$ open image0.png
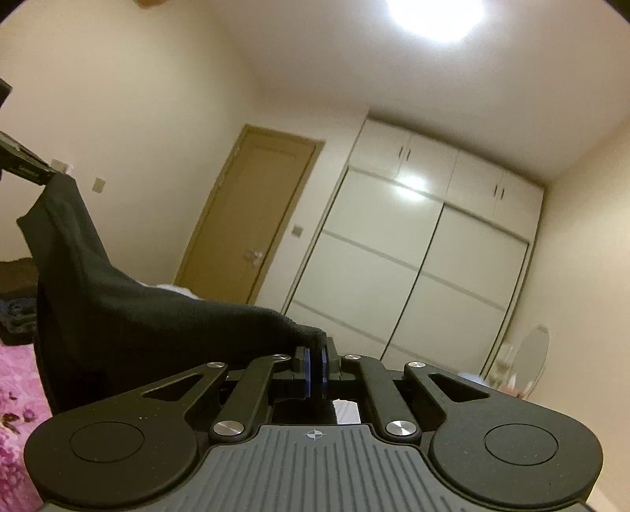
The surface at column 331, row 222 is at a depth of 2.34 metres.
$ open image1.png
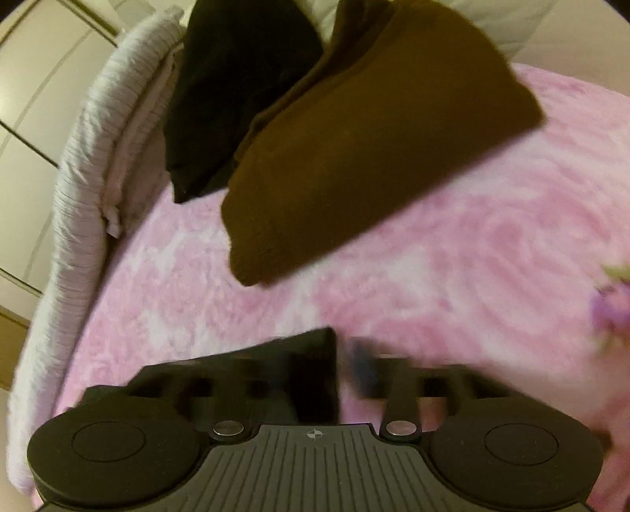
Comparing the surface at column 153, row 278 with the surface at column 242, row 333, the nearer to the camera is the surface at column 242, row 333.
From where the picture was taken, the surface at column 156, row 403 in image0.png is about 0.06 metres away.
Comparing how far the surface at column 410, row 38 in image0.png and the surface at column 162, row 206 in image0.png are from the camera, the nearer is the surface at column 410, row 38 in image0.png.
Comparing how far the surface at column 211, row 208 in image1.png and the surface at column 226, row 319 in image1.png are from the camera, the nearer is the surface at column 226, row 319 in image1.png.
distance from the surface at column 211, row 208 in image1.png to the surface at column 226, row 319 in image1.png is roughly 0.17 metres
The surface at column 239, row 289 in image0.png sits 2.44 metres from the camera.
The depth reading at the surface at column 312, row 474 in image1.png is 0.04 metres.
